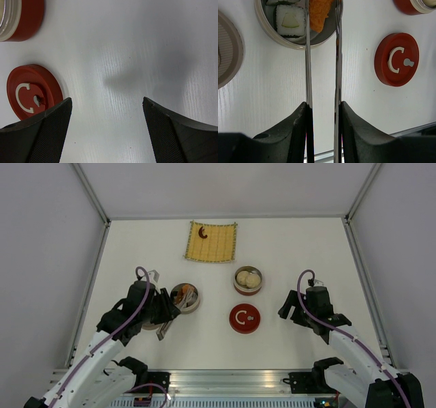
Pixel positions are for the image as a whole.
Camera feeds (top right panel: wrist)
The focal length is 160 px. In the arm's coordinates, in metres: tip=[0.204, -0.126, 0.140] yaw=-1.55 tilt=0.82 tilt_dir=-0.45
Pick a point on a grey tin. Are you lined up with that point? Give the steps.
Grey tin: at (262, 23)
Going straight down, the gripper lands at: (289, 83)
Error right in the picture ≈ -0.039 m
Error up in the picture ≈ 0.084 m
Picture right, in the arm's axes = (cos(yaw), sin(yaw)) = (cos(-1.55), sin(-1.55)) = (0.021, -1.000)
Picture up, in the arm's axes = (-sin(yaw), cos(yaw)) = (1.000, 0.021)
Move = error right × picture right + error up × picture up = -0.039 × (0.021, -1.000) + 0.084 × (1.000, 0.021) = (0.083, 0.041) m
Target = tip + move = (0.204, -0.126) + (0.083, 0.041) = (0.287, -0.085) m
Distance to move = √(0.083² + 0.041²) = 0.093 m
Lined up (within 0.02 m)? 0.093 ≥ 0.02, so no
